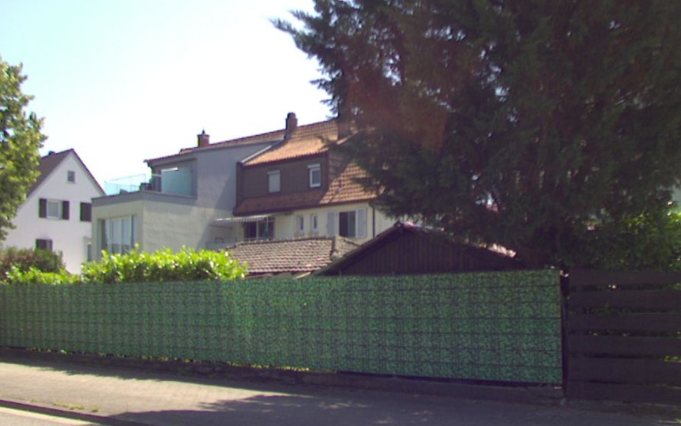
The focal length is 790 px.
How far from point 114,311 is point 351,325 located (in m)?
5.95

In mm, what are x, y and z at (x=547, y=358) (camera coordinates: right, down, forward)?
(2579, 1771, 9872)

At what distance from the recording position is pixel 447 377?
10.7 metres

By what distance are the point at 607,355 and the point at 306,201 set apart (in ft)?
103

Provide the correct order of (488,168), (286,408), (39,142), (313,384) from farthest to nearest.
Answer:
(39,142)
(313,384)
(286,408)
(488,168)

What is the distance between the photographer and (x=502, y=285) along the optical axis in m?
10.3

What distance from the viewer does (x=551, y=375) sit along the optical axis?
386 inches

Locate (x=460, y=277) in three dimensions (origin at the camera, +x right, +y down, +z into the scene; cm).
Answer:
(161, 84, 1065)

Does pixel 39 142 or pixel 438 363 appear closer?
pixel 438 363

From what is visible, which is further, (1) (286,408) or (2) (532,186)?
(1) (286,408)

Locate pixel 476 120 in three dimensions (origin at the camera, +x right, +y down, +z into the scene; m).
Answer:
(1.39, -0.90, 8.28)

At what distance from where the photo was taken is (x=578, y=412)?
9.40 meters

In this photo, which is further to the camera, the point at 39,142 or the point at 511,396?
the point at 39,142

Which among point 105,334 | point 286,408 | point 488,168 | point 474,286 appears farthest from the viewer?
point 105,334

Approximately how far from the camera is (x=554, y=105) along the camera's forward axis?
26.1 feet

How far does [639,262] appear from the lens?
31.5 ft

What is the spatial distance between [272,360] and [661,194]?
6.34m

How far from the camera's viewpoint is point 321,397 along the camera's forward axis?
449 inches

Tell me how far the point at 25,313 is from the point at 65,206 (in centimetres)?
3910

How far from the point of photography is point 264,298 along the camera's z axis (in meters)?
12.9

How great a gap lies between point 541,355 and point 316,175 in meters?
31.2

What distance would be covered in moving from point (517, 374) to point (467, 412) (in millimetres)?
1012

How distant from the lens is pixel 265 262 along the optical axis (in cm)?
2649
